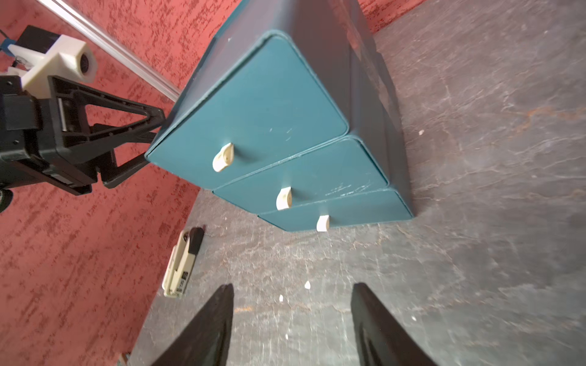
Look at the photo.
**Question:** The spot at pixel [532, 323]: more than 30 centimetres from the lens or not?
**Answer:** No.

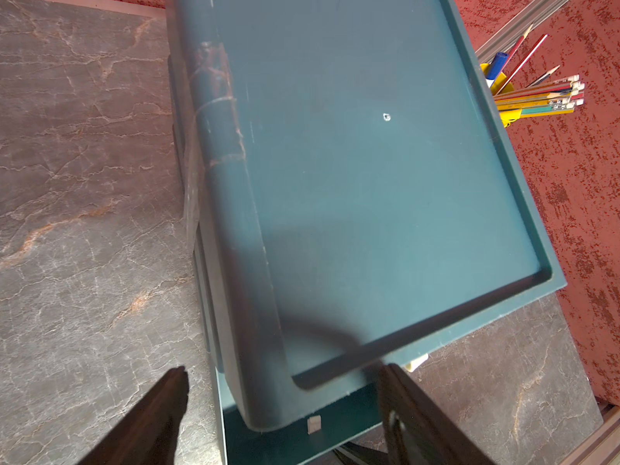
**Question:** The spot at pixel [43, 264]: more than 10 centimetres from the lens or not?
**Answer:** Yes.

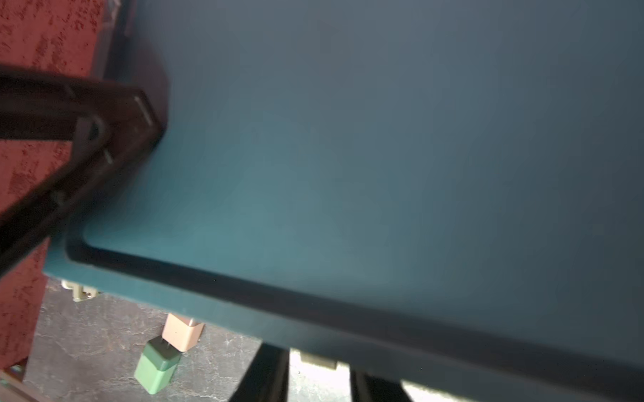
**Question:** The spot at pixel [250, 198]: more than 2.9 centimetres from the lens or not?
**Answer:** Yes.

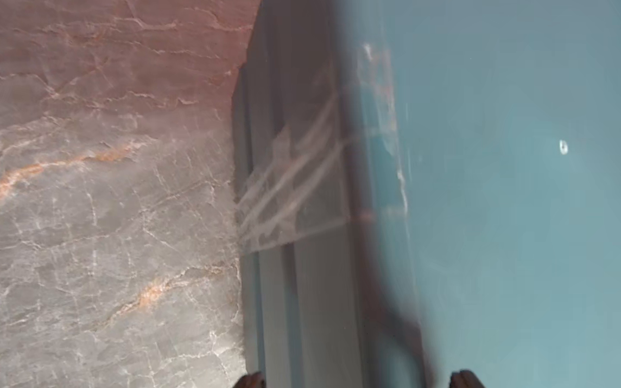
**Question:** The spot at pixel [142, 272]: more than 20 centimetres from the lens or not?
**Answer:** Yes.

